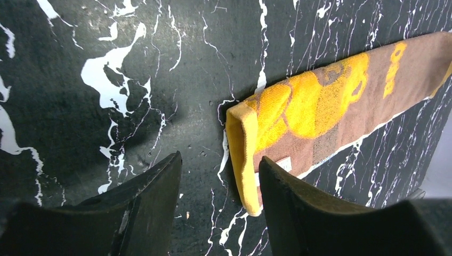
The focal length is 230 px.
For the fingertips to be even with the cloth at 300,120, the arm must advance 8.3 cm.
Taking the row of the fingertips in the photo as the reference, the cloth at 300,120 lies above it.
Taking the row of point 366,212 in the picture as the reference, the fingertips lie above it.
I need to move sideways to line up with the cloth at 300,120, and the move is 8.4 cm right.
